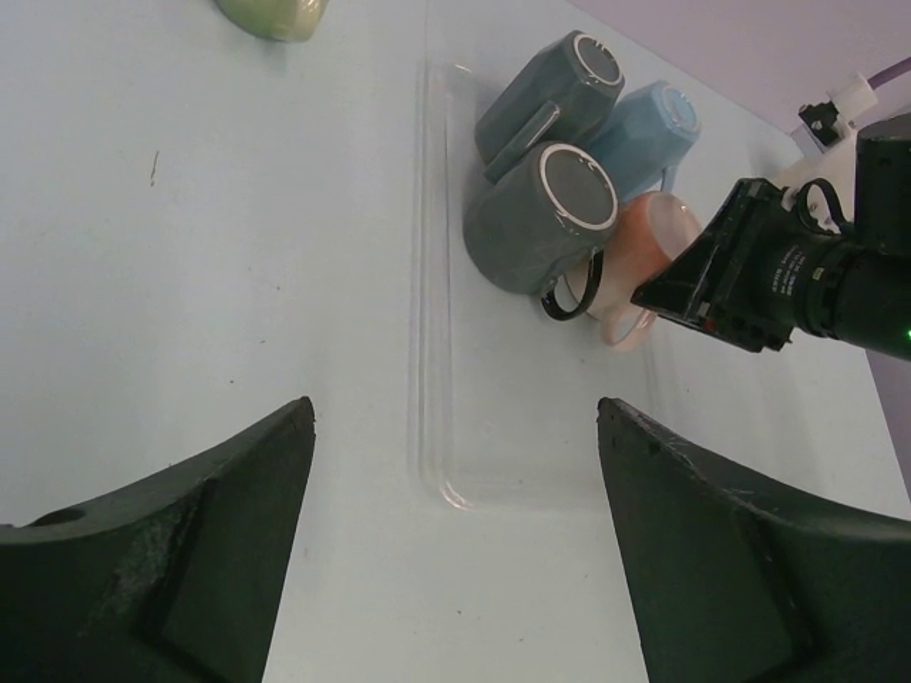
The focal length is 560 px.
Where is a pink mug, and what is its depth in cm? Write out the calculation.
Pixel: (656, 226)
Endpoints: (602, 336), (673, 196)
Size in the image = √((673 - 602)² + (336 - 196)²) = 157 px
Real size ≈ 12.6 cm
Depth = focal length × real size / size in the image = 560 × 12.6 / 157 = 44.9 cm
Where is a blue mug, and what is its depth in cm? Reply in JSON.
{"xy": [649, 131], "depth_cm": 45.7}
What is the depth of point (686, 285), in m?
0.388
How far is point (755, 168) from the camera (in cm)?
75.9
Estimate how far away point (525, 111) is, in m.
0.438
